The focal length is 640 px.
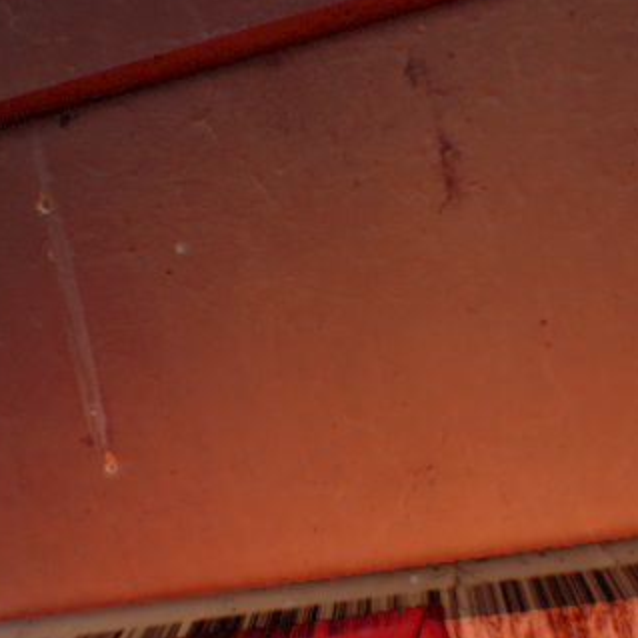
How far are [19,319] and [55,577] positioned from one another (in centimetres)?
91

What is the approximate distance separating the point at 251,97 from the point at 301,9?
1.24 ft

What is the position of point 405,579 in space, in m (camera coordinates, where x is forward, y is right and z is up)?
(2.01, 0.26, -0.79)

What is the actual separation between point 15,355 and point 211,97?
1068mm

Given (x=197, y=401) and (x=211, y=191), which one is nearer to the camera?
(x=211, y=191)

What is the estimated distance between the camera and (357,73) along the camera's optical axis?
1.82m

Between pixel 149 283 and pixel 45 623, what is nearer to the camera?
pixel 149 283

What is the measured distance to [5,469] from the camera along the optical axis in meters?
2.19

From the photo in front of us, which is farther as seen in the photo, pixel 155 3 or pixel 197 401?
pixel 197 401

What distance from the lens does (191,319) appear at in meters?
2.01

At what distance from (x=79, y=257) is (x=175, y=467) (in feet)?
2.46

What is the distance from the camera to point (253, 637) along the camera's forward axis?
188cm

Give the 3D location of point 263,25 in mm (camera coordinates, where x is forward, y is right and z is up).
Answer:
(1556, -142, 735)

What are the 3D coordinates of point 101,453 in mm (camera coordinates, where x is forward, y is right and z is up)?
(2134, -731, -442)

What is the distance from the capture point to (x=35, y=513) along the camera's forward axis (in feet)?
7.23

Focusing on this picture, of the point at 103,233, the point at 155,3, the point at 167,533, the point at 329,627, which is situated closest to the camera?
the point at 155,3

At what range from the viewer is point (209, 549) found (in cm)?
215

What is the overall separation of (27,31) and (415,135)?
109 centimetres

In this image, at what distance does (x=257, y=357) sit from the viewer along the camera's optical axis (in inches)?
79.2

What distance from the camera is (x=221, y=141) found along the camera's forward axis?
1.90 meters

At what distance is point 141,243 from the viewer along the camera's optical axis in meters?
1.98

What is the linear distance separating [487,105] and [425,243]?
16.7 inches

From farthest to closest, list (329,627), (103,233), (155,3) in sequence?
(103,233), (329,627), (155,3)
